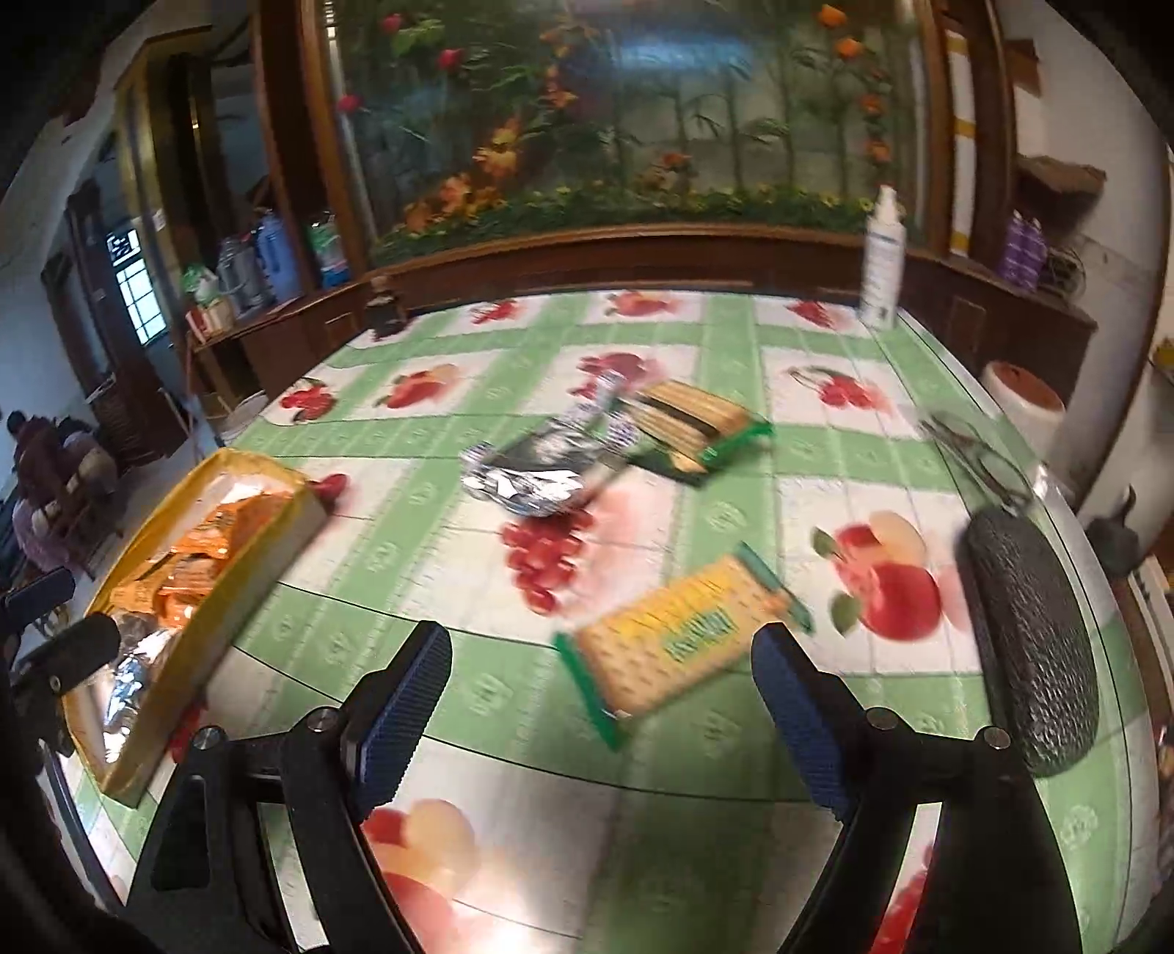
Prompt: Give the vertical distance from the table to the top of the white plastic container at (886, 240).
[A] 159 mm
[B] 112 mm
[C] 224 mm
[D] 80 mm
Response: [A]

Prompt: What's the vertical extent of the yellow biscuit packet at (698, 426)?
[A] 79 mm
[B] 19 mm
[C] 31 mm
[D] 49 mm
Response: [C]

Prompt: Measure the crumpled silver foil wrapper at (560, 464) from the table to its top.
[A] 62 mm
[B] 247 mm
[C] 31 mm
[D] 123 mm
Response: [C]

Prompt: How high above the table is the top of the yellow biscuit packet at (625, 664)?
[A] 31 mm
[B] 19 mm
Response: [B]

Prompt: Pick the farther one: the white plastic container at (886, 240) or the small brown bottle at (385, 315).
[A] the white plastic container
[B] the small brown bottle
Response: [B]

